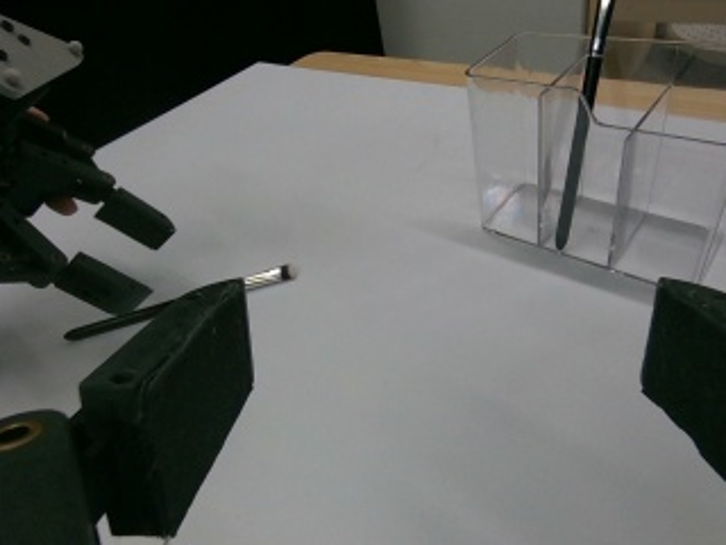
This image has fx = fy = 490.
Q1. From this vantage point, how far off is the spot at <602, 423>? No need to be exact. Tell me briefly.
A1. 20 centimetres.

Q2. From this vantage point, how far off is the spot at <550, 364>? No need to be exact. Tell me briefly.
A2. 23 centimetres.

Q3. From this vantage point, how far off is the spot at <19, 369>? No need to be exact. Tell me briefly.
A3. 31 centimetres.

